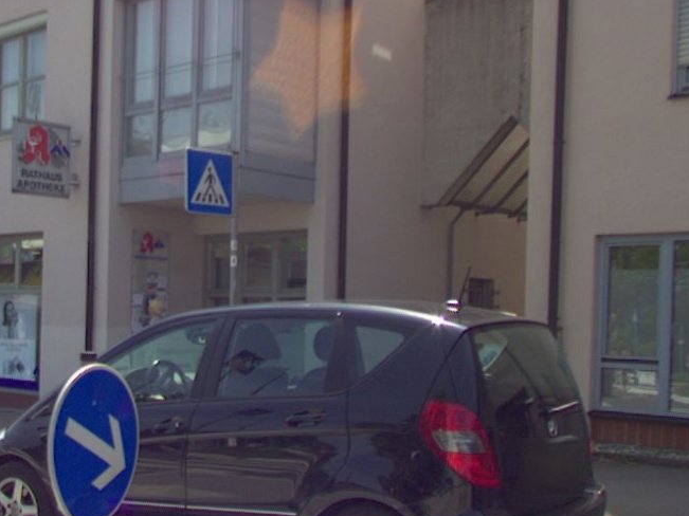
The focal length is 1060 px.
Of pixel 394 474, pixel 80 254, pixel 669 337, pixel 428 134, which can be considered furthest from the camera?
pixel 428 134

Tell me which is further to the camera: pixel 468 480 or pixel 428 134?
pixel 428 134

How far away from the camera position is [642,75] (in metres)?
12.1

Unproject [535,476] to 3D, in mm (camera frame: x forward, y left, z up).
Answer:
(5032, -843, -972)

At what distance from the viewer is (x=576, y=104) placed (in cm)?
1246

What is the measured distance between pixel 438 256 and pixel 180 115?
4.70m

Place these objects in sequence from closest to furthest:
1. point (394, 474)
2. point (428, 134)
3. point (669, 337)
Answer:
point (394, 474), point (669, 337), point (428, 134)

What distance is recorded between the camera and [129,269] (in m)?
14.8

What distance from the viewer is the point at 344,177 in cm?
1465

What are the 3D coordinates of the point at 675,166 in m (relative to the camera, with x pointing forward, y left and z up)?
(11.79, -3.30, 0.88)

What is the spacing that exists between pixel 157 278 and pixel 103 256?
100 cm

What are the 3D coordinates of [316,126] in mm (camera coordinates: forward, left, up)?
(14530, 420, 1712)

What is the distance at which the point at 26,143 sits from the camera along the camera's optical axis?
14202 millimetres

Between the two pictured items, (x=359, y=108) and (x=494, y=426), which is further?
(x=359, y=108)

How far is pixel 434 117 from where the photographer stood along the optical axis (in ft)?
53.3

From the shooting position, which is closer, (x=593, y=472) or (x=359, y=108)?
(x=593, y=472)

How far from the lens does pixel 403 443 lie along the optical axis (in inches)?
192

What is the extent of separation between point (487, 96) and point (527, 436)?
36.9 feet

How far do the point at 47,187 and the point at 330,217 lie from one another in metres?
4.03

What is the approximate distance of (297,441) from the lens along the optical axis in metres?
5.17

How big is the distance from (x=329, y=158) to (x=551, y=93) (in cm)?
312

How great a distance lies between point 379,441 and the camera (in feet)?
16.6

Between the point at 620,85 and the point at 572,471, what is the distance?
7.64 m
